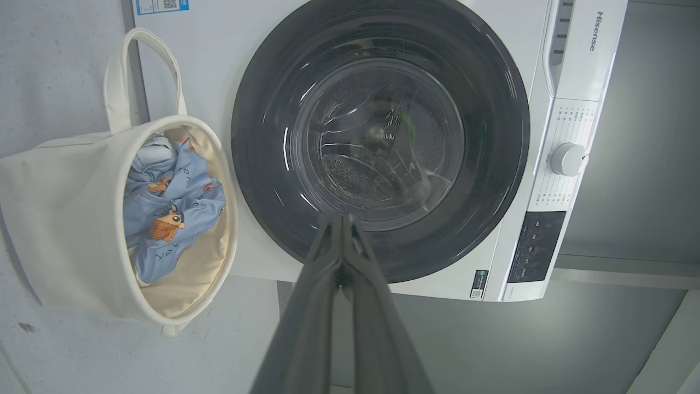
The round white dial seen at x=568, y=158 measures 0.05 metres across.
